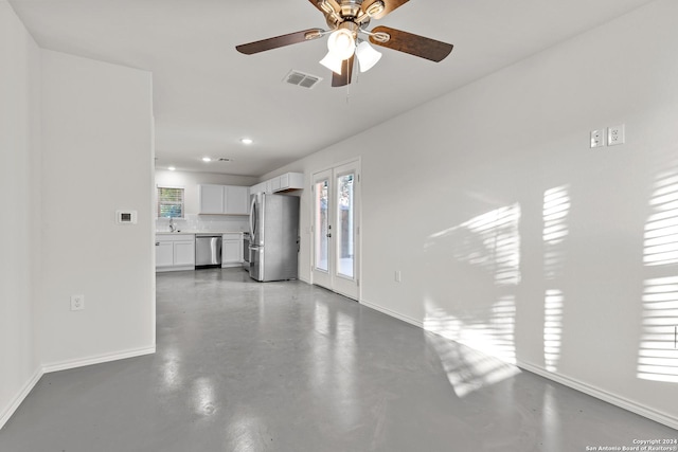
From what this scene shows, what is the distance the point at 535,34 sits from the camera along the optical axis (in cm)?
222

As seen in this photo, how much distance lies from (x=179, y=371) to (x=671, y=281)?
10.6ft

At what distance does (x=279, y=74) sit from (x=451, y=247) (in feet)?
7.36

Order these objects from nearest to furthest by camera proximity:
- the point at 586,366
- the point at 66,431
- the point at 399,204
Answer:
the point at 66,431 → the point at 586,366 → the point at 399,204

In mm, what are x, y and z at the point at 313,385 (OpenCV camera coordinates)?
(-180, 1109, 2268)

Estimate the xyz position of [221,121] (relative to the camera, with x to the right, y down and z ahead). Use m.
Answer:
(-1.47, -1.31, 4.09)

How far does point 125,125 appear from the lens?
2693 millimetres

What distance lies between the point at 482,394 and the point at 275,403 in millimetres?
1348

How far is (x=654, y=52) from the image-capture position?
1.90 metres

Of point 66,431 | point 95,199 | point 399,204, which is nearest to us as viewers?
point 66,431

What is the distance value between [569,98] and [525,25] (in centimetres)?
59

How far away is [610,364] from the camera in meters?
2.06

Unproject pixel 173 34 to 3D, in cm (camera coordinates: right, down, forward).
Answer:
(-113, -131, 223)

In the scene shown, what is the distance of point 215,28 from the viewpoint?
2162mm

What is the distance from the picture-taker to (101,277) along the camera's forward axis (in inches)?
103

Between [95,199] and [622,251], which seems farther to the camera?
[95,199]

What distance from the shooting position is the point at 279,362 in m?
2.64

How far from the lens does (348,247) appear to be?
5.03m

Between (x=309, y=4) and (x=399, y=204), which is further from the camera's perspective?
(x=399, y=204)

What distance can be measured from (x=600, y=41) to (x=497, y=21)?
2.29ft

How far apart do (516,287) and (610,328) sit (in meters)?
0.64

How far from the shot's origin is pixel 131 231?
271 centimetres
